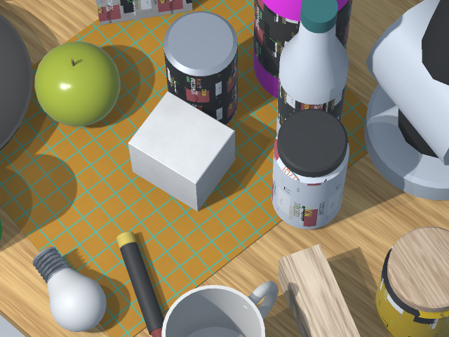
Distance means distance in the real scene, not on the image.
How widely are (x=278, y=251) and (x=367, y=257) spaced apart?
0.082 metres

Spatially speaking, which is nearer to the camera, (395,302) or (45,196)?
(395,302)

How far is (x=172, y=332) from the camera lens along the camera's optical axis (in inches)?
49.90

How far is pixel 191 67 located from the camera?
1.298m

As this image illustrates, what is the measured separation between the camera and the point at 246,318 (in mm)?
1268

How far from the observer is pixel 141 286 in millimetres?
1326

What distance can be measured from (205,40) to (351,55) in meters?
0.193

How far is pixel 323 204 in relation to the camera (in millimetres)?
1312

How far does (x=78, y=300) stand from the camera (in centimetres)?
128.7

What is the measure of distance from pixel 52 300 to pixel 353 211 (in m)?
0.292

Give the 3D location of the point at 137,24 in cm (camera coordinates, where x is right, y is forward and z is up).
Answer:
(-8.6, 145.7, 14.2)

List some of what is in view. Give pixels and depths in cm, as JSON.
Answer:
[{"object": "bulb", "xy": [70, 293], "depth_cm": 128.9}, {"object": "box", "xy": [182, 150], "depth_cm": 132.9}]

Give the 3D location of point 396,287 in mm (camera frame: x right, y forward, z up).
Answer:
(144, 1236, -100)

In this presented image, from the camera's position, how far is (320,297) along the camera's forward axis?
50.59 inches

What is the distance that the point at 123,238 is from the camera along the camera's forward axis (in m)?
1.345

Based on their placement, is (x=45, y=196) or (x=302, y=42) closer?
(x=302, y=42)

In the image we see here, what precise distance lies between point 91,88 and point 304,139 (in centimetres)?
21.8

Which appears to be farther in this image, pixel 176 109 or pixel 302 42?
pixel 176 109
